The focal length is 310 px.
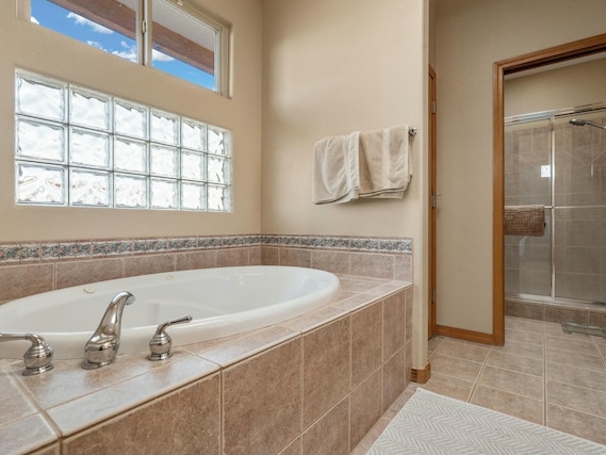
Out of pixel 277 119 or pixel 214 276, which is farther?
pixel 277 119

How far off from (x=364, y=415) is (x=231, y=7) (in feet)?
8.77

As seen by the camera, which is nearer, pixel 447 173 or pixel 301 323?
pixel 301 323

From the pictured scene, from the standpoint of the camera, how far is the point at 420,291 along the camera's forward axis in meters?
1.76

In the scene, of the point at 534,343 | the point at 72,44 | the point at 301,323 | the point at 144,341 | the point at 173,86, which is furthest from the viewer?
the point at 534,343

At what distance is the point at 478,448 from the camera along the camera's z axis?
116cm

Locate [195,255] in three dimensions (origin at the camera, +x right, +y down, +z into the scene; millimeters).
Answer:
(-694, 179, 2017)

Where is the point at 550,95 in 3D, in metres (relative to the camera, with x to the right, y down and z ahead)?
(2.55, -1.36, 3.22)

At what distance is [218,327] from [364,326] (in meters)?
0.63

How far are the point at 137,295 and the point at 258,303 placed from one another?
0.65m

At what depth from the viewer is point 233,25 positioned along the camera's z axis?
7.51 ft

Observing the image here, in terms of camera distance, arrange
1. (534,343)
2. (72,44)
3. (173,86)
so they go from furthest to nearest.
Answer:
(534,343) > (173,86) > (72,44)

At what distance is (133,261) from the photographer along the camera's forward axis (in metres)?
1.71

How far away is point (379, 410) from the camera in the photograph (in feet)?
4.58

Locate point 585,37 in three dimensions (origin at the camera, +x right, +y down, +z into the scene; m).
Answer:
(1.89, -1.27, 2.10)

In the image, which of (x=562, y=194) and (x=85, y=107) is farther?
(x=562, y=194)

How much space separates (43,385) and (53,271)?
1013 mm

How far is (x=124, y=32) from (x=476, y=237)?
268 centimetres

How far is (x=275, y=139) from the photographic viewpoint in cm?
242

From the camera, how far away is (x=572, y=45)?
6.96 feet

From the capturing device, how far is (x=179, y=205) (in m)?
2.00

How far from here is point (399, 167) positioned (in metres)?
1.76

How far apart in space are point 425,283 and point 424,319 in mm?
198
